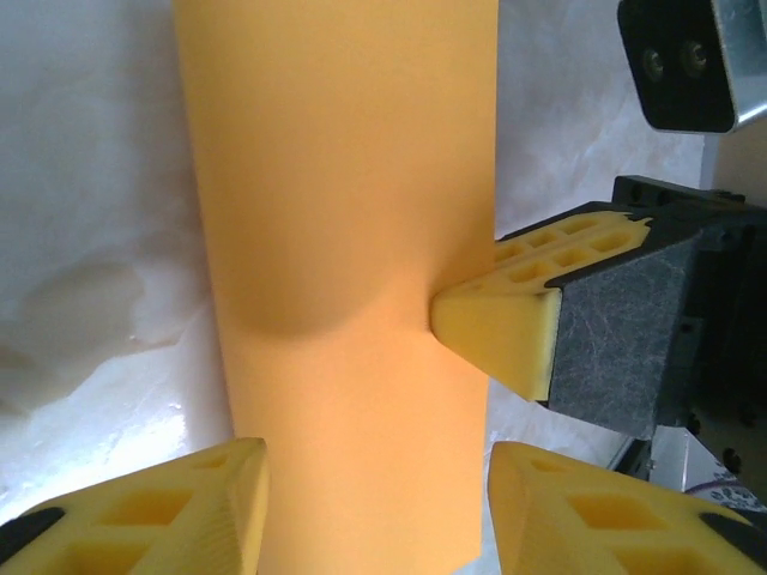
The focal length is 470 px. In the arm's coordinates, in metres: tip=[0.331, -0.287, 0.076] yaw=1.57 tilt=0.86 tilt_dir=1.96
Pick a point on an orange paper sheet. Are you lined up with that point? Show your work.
Orange paper sheet: pixel (342, 114)
Where the gripper would land if lowered straight down: (259, 404)
Error right in the picture: about 0.012 m
Error up in the picture: about 0.071 m
Picture right, in the arm's axes = (cos(yaw), sin(yaw)) = (cos(1.57), sin(1.57)) = (0.001, 1.000)
Picture up, in the arm's axes = (-sin(yaw), cos(yaw)) = (-1.000, 0.001)
Move = error right * picture right + error up * picture up = 0.012 * (0.001, 1.000) + 0.071 * (-1.000, 0.001) = (-0.071, 0.012) m
Target = tip + move = (0.331, -0.287) + (-0.071, 0.012) = (0.260, -0.275) m
Length of the move = sqrt((-0.071)^2 + 0.012^2) = 0.072 m
Lined up (within 0.02 m)? 0.072 >= 0.02, so no
